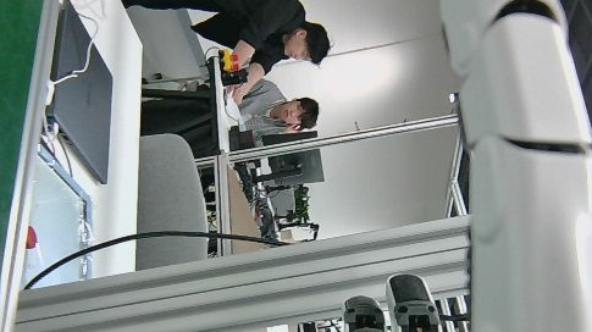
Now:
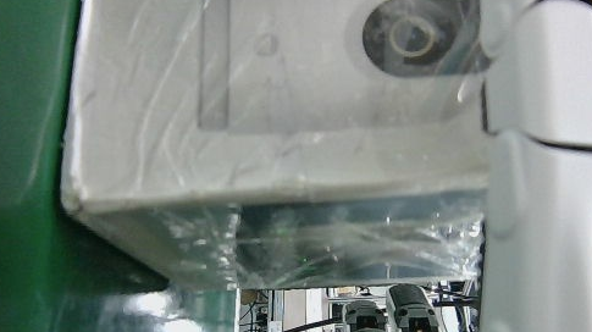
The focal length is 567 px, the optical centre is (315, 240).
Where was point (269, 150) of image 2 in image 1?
out of view
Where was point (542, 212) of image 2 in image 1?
moved
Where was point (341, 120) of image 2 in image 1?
out of view
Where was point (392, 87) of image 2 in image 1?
out of view
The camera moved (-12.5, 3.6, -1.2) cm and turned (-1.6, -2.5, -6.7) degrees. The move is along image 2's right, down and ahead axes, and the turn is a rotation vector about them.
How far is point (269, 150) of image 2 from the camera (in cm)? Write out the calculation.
In image 1: out of view, so can't triangulate
Depth by eye ≈ 9.1 cm
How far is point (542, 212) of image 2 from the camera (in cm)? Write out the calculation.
In image 1: it moved, so can't triangulate
Depth by eye ≈ 6.7 cm
